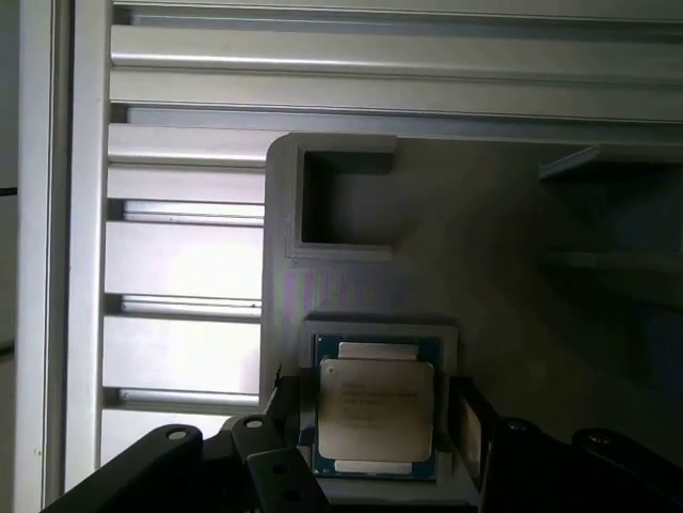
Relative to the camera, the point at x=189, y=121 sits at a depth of 7 inches.
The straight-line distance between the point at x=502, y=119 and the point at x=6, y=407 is 10 inches.
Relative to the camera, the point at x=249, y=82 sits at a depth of 7 inches.
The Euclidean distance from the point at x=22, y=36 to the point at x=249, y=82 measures 4 inches.
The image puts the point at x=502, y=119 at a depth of 7 inches.
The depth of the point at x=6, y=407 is 7 inches.
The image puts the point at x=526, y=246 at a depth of 6 inches.
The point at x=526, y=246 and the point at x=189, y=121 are 6 inches apart.
